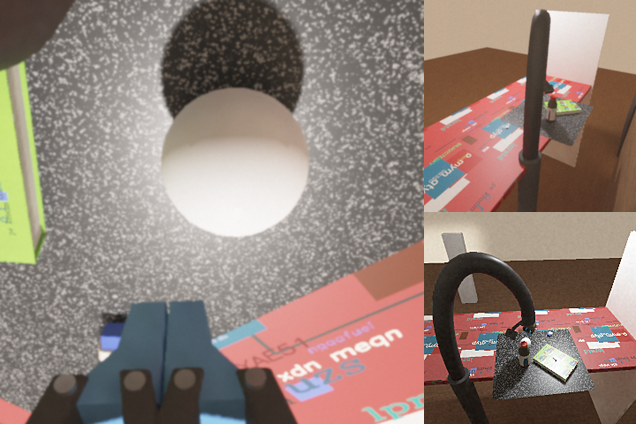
Input: What's the camera depth reading for the ball seen at 234,161?
Output: 15.9 centimeters
Input: Range to the spot at pixel 258,238?
Output: 25.5 centimeters
Input: Can you estimate how far the ball seen at 234,161 is from the spot at pixel 356,72?
Output: 7.3 centimeters
Input: Depth of the spot at pixel 320,230 from the viewer?
Output: 25.1 centimeters
Input: For the spot at pixel 216,179 and the spot at pixel 356,72, which is farther from the camera?
Output: the spot at pixel 356,72
Input: If you measured from the camera, how much farther would the spot at pixel 363,198 be than the spot at pixel 148,26?
Output: 5.8 centimeters
Input: Where along the depth axis is the spot at pixel 46,284, counting from the camera?
Output: 27.7 centimeters
